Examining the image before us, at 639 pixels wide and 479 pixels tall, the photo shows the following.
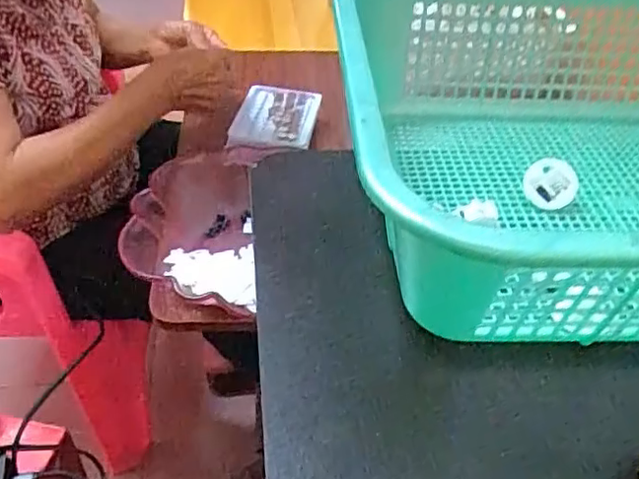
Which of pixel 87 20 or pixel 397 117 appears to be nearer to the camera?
pixel 397 117

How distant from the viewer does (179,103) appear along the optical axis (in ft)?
2.514

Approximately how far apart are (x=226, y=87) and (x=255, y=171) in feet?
1.107

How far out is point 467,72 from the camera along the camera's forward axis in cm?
48.4

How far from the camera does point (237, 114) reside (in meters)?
0.848

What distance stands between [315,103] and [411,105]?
1.294 feet

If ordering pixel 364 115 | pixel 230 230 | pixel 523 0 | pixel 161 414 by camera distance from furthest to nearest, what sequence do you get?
pixel 161 414 → pixel 230 230 → pixel 523 0 → pixel 364 115

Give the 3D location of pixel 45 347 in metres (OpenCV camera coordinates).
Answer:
(-0.407, 0.161, 0.934)

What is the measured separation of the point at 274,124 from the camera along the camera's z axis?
82.6 cm

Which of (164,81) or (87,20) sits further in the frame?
(87,20)

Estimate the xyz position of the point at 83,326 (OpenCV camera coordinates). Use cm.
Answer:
(-34.4, 12.7, 91.4)

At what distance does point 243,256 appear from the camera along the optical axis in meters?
0.661

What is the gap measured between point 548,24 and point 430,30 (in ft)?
0.291

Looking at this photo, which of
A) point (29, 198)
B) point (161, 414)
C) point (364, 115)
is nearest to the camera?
point (364, 115)

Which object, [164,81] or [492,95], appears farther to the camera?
[164,81]

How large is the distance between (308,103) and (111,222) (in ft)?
1.020

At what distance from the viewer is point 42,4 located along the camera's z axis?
790 mm

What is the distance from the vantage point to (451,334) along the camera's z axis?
12.62 inches

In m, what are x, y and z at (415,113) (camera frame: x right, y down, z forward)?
(0.075, -0.098, 0.492)

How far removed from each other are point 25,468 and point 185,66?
0.475 metres

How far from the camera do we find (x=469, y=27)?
457 mm

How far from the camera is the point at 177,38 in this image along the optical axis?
0.874 meters

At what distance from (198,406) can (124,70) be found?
2.128 feet
